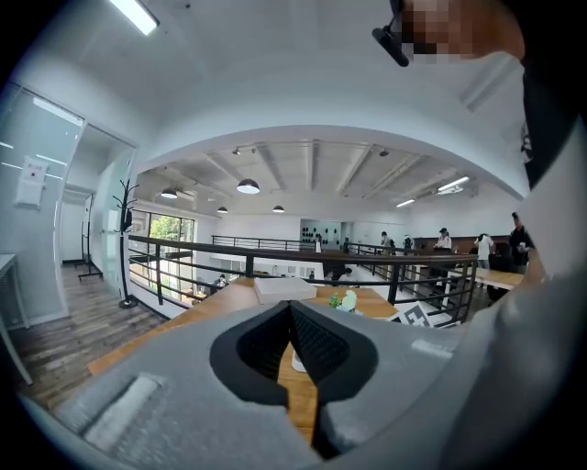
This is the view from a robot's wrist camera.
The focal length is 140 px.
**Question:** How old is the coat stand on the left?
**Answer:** Can't tell from the photo.

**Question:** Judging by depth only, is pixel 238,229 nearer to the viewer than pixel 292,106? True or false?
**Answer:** false

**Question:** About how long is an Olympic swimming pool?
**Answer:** 50 metres

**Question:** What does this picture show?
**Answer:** A gripper with dark jaws is held over a wooden table with a pale box on it, in a large white indoor space with railings, hanging lamps, glass doors on the left and several people in the background.

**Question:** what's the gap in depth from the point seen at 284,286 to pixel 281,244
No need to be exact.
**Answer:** 692 centimeters.

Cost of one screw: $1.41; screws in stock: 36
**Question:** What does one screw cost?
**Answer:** $1.41

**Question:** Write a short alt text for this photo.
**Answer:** A fisheye view from a gripper above a wooden table, beside a dark railing in a bright, white-walled room.

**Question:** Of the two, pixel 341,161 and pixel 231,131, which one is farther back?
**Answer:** Pixel 341,161, I'd say.

